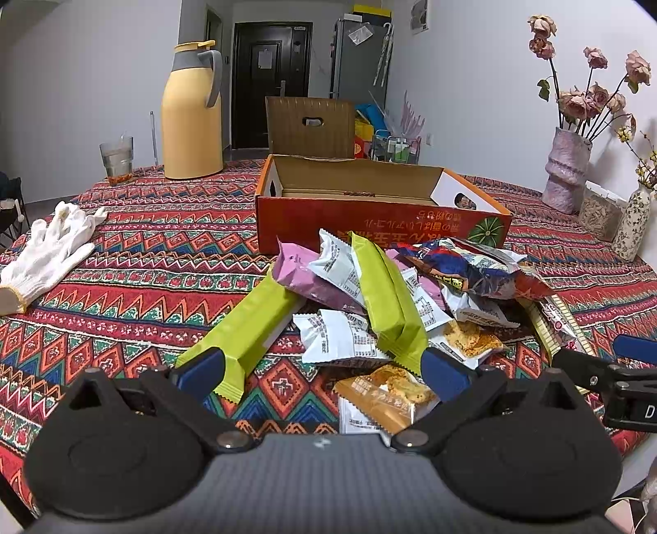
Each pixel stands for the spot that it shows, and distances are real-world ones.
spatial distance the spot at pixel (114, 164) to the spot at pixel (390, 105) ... 272 centimetres
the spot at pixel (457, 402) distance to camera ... 7 centimetres
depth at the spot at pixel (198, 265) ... 32 centimetres
